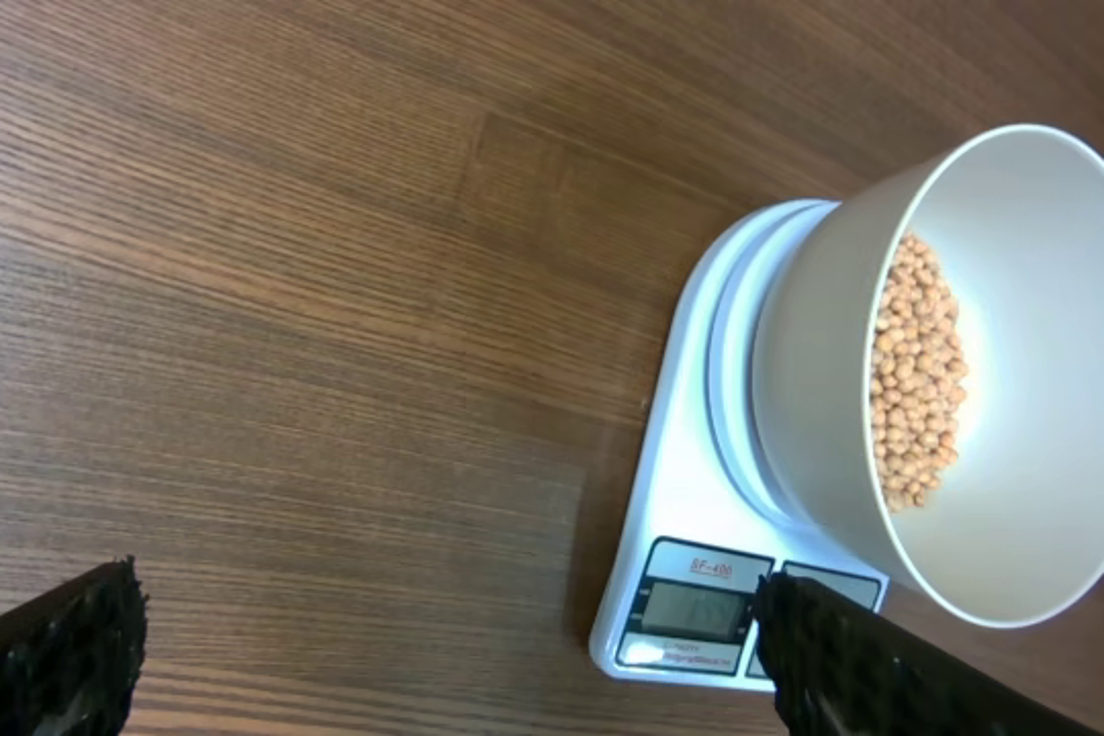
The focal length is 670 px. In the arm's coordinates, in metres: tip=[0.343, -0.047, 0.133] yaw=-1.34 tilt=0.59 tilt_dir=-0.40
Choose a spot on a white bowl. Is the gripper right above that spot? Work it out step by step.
White bowl: at (1008, 542)
Going straight down, the gripper lands at: (313, 469)
Offset right in the picture ≈ 0.253 m
Offset up in the picture ≈ -0.030 m
Picture right, in the arm's axes = (cos(yaw), sin(yaw)) = (cos(-1.34), sin(-1.34)) = (0.229, -0.973)
Picture up, in the arm's axes = (-sin(yaw), cos(yaw)) = (0.973, 0.229)
Move = offset right · picture right + offset up · picture up = 0.253 · (0.229, -0.973) + (-0.030) · (0.973, 0.229) = (0.029, -0.253) m
Goal = tip + move = (0.343, -0.047) + (0.029, -0.253) = (0.372, -0.300) m
Length of the move = √(0.029² + (-0.253)²) = 0.255 m
Lined up (within 0.02 m)? 0.255 ≥ 0.02, so no
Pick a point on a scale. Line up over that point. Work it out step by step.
Scale: at (718, 530)
Going straight down, the gripper lands at: (313, 469)
Offset right in the picture ≈ 0.161 m
Offset up in the picture ≈ -0.029 m
Picture right, in the arm's axes = (cos(yaw), sin(yaw)) = (cos(-1.34), sin(-1.34)) = (0.229, -0.973)
Picture up, in the arm's axes = (-sin(yaw), cos(yaw)) = (0.973, 0.229)
Move = offset right · picture right + offset up · picture up = 0.161 · (0.229, -0.973) + (-0.029) · (0.973, 0.229) = (0.009, -0.163) m
Goal = tip + move = (0.343, -0.047) + (0.009, -0.163) = (0.352, -0.210) m
Length of the move = √(0.009² + (-0.163)²) = 0.163 m
Already lined up (within 0.02 m)? 0.163 ≥ 0.02, so no
